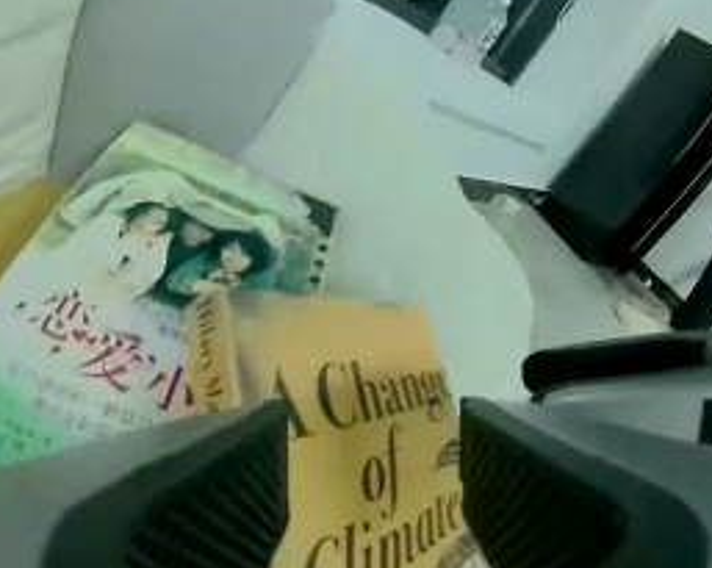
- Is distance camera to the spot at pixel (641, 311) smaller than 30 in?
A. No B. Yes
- A
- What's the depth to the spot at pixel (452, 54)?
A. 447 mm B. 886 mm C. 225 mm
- B
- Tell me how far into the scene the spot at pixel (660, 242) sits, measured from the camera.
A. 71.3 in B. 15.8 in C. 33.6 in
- A
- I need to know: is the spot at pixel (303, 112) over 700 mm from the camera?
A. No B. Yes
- A
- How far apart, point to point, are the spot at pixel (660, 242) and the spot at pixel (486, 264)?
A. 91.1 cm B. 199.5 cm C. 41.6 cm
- B
